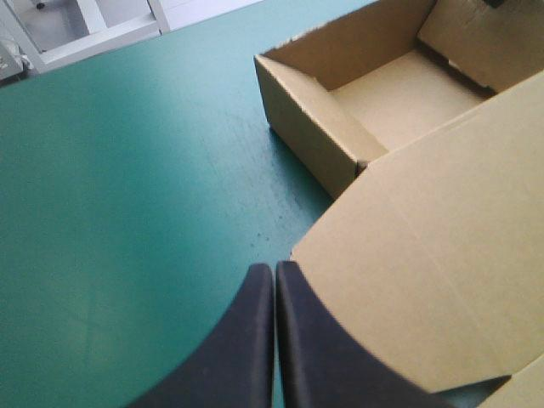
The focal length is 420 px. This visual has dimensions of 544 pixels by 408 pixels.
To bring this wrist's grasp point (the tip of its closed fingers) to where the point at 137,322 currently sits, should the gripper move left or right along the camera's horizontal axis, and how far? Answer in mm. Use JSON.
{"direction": "left", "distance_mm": 121}

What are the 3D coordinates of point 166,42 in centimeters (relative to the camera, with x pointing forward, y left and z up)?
(67.1, 16.3, 22.3)

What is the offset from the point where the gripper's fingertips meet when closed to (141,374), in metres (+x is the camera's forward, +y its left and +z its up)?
(0.235, 0.108, -0.129)

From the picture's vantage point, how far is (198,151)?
51.2cm

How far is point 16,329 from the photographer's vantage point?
397 millimetres

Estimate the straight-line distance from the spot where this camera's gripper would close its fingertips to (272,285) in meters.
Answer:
0.02

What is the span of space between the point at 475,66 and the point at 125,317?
0.47 meters

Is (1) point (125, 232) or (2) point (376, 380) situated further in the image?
(1) point (125, 232)

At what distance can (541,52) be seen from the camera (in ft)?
1.38

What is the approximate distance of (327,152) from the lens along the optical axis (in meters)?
0.39

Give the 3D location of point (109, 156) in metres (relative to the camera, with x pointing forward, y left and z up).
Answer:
(0.528, 0.199, 0.033)

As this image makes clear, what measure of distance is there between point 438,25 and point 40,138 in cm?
53.2

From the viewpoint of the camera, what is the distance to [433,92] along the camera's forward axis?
20.36 inches

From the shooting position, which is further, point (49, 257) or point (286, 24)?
point (286, 24)

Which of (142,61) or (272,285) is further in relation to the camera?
(142,61)

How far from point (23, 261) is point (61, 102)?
26.3cm

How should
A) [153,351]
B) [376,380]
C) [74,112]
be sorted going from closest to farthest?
[376,380] → [153,351] → [74,112]

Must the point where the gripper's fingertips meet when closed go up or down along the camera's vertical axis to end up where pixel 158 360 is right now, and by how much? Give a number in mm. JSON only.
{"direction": "down", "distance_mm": 120}

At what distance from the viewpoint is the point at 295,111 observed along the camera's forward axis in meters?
0.41

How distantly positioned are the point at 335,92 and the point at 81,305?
0.38 metres

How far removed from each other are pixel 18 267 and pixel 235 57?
1.279 ft

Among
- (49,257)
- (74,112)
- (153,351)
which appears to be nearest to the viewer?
(153,351)

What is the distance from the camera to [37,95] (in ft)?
2.07

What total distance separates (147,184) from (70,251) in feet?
0.35

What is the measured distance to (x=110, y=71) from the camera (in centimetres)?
64.4

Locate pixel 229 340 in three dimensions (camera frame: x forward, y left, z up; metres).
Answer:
(0.078, 0.007, -0.029)

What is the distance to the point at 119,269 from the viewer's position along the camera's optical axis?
16.64 inches
